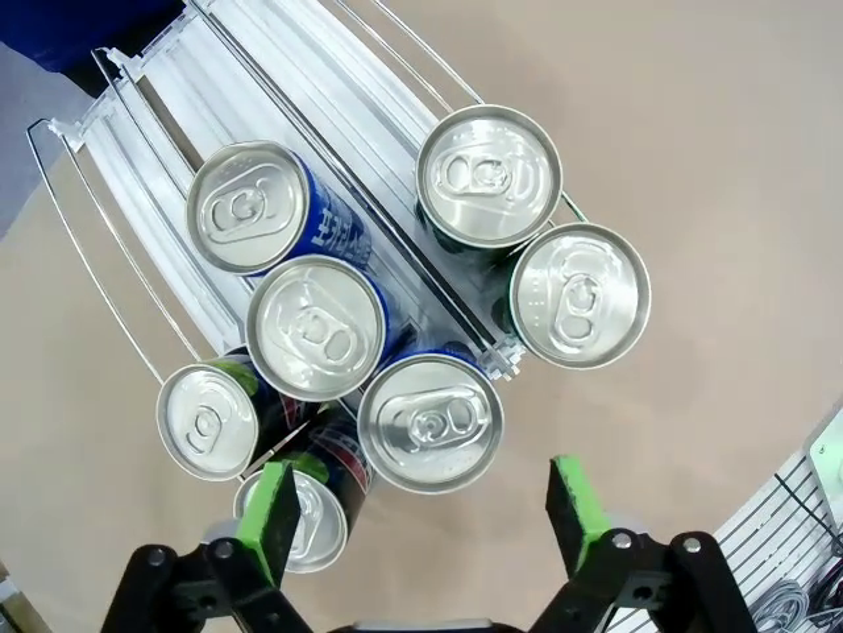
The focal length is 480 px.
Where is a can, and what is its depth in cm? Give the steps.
Position in the image: (318, 329)
Opposite edges: (266, 279), (366, 379)
Span in pixels = √((366 - 266)² + (379 - 279)²) = 141 px
True span ≈ 5.1 cm
Distance = focal length · true span / span in pixels = 480 · 5.1 / 141 = 17.4 cm
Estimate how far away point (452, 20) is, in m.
0.29
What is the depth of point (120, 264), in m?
0.32
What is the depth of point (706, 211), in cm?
29.1
